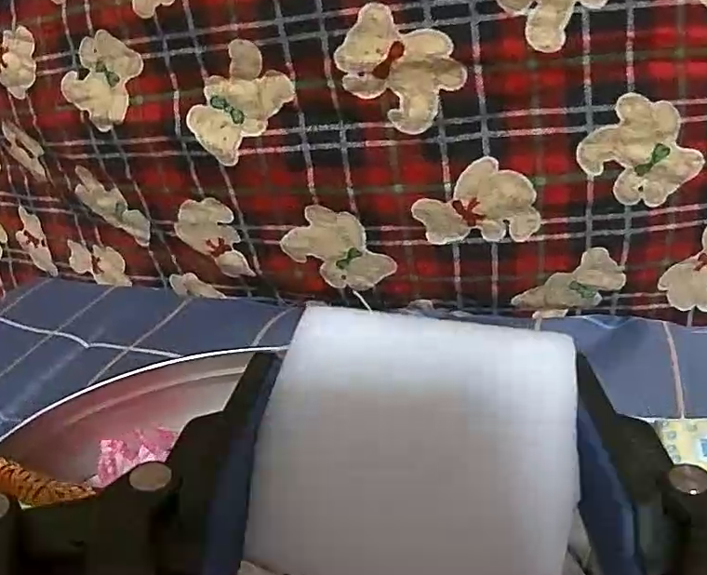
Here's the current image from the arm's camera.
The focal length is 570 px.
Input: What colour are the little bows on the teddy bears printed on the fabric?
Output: Some of the bows are green and others are red.
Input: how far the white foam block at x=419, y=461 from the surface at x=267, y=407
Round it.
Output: ~0.03m
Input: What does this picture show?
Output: It shows a gripper's black jaws on either side of a white block, in front of a plaid teddy bear fabric and a blue lined cloth.
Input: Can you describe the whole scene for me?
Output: A white foam-like block sits between the two dark jaws of a gripper in the foreground. Behind it hangs or lies a red and black plaid fabric printed with cream teddy bears, above a blue cloth with pale lines. At the lower left is a pale, round-rimmed container with something pink and something orange with black stripes in it.
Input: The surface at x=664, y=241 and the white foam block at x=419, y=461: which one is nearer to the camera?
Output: the white foam block at x=419, y=461
